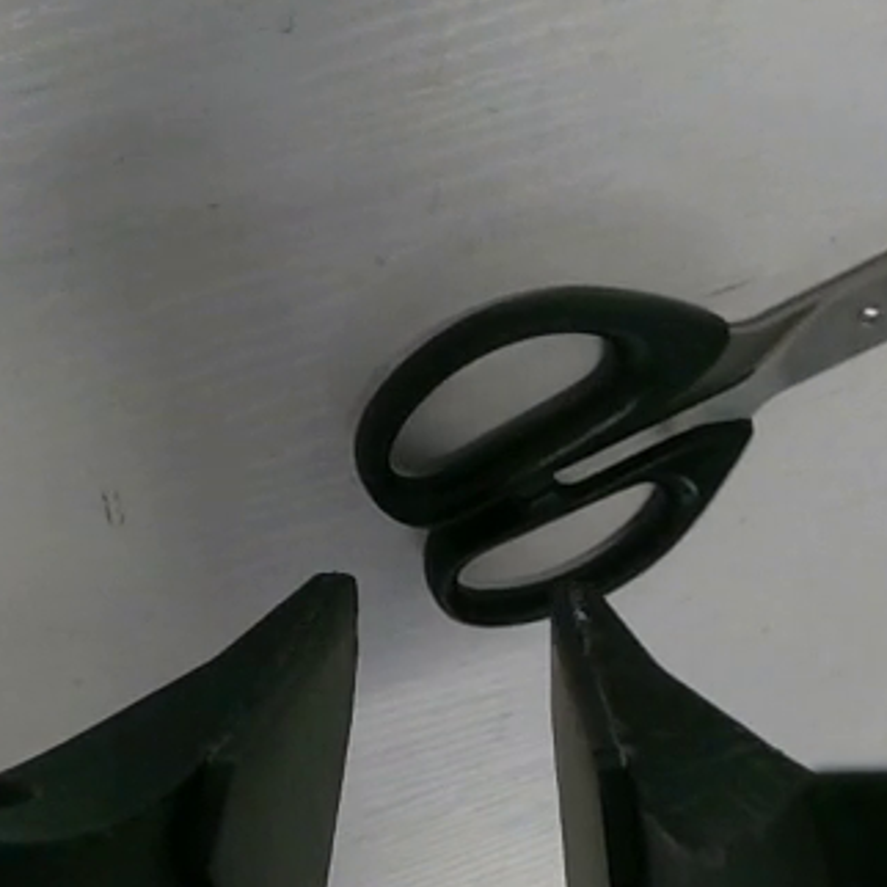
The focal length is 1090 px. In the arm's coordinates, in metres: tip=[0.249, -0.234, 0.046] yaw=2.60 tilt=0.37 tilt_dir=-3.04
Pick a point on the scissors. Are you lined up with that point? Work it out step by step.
Scissors: at (690, 373)
Spot straight below the gripper: (403, 481)
Gap right in the image ≈ 0.048 m
Gap up in the image ≈ 0.011 m
Image right, in the arm's axes = (cos(yaw), sin(yaw)) = (cos(2.60), sin(2.60)) = (-0.857, 0.516)
Image up, in the arm's axes = (-sin(yaw), cos(yaw)) = (-0.516, -0.857)
Move = gap right × image right + gap up × image up = 0.048 × (-0.857, 0.516) + 0.011 × (-0.516, -0.857) = (-0.047, 0.015) m
New position = tip + move = (0.249, -0.234) + (-0.047, 0.015) = (0.202, -0.219) m
Length of the move = √((-0.047)² + 0.015²) = 0.049 m
Lined up (within 0.02 m)? 0.049 ≥ 0.02, so no
